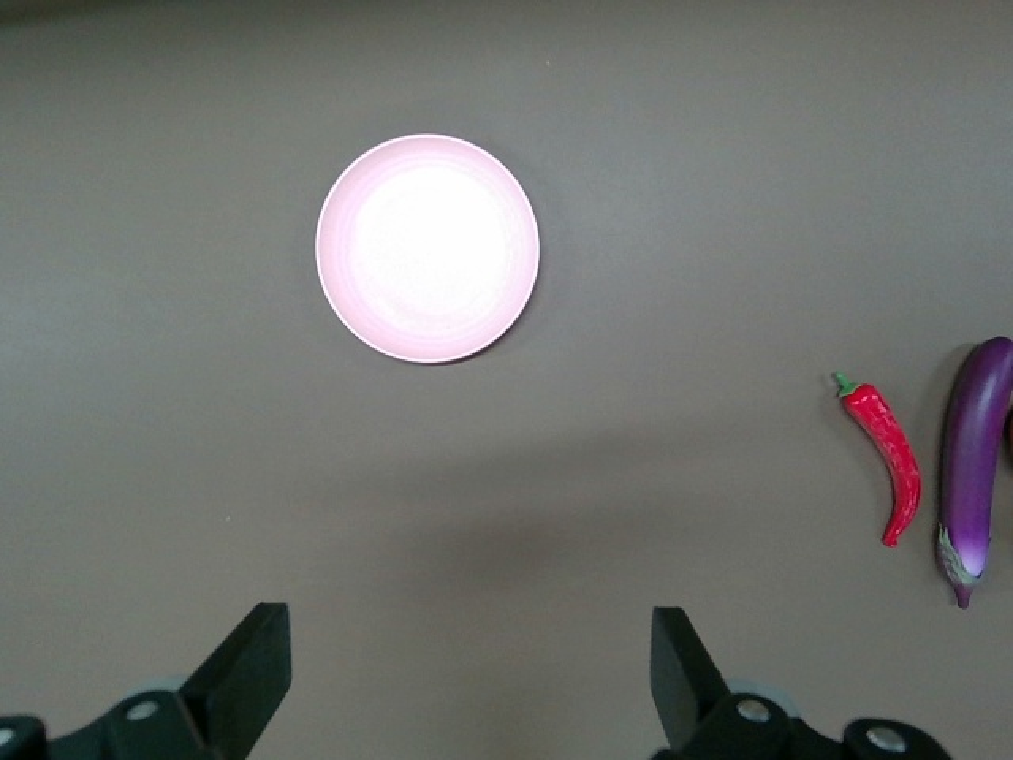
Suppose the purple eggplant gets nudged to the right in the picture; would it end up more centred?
No.

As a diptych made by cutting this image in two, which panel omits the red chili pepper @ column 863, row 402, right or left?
Left.

